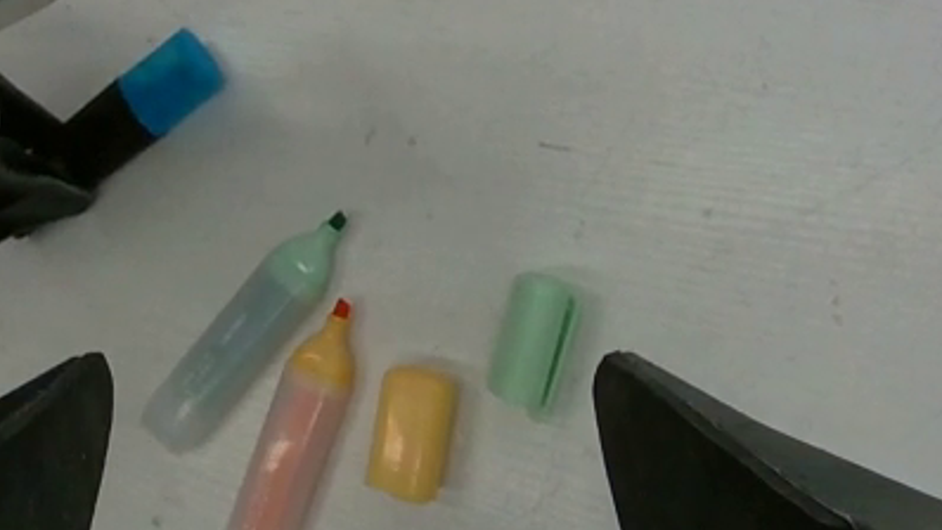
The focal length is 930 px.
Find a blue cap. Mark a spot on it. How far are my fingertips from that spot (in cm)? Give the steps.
Where the fingertips would meet: at (351, 339), depth ≈ 14.9 cm
Blue cap: at (181, 76), depth ≈ 33.3 cm
Forward = object depth - fingertip depth = 33.3 - 14.9 = 18.4 cm
Right of the fingertips ≈ -6.2 cm
Down from the fingertips ≈ -7.2 cm
Total distance = √(forward² + right² + down²) = √(18.4² + (-6.2)² + (-7.2)²) = 20.7 cm
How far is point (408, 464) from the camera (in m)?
0.292
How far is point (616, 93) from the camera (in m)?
0.298
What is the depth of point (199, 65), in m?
0.334
